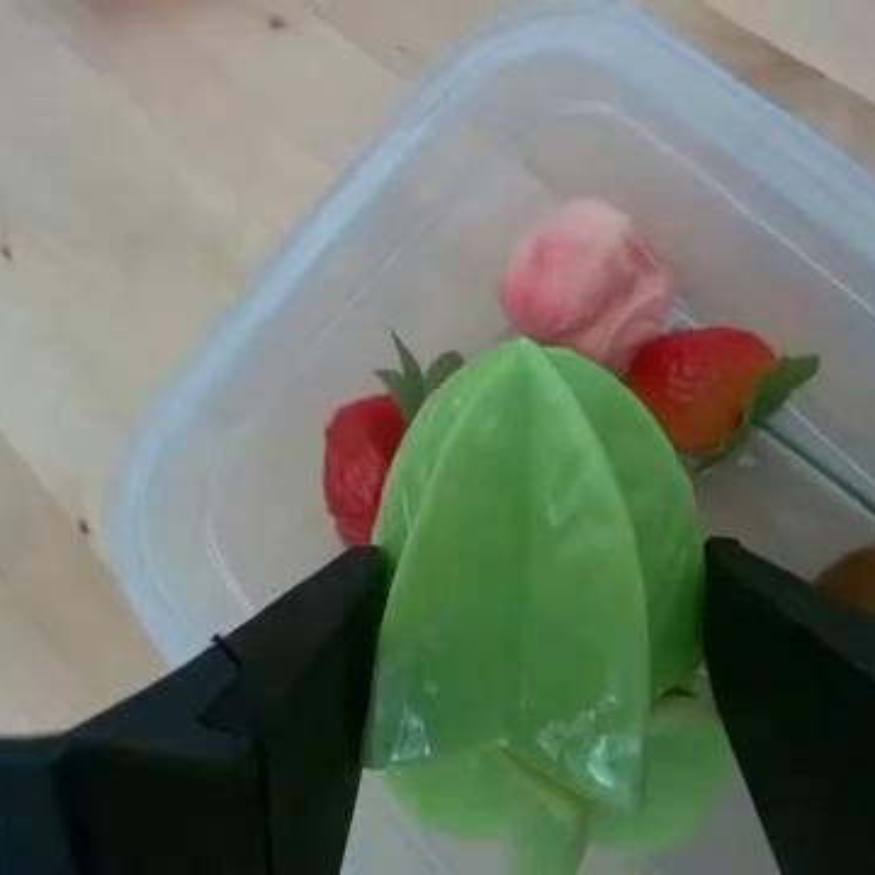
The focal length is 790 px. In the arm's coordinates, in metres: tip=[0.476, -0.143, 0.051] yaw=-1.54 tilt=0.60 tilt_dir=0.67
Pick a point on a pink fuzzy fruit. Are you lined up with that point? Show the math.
Pink fuzzy fruit: pixel (586, 283)
Spot straight below the gripper: (536, 575)
Error right in the image ≈ 0.001 m
Error up in the image ≈ 0.051 m
Image right, in the arm's axes = (cos(yaw), sin(yaw)) = (cos(-1.54), sin(-1.54)) = (0.031, -1.000)
Image up, in the arm's axes = (-sin(yaw), cos(yaw)) = (1.000, 0.031)
Move = error right * image right + error up * image up = 0.001 * (0.031, -1.000) + 0.051 * (1.000, 0.031) = (0.051, 0.001) m
Target = tip + move = (0.476, -0.143) + (0.051, 0.001) = (0.527, -0.142) m
Length of the move = sqrt(0.051^2 + 0.001^2) = 0.051 m
Lined up (within 0.02 m)? 0.051 >= 0.02, so no
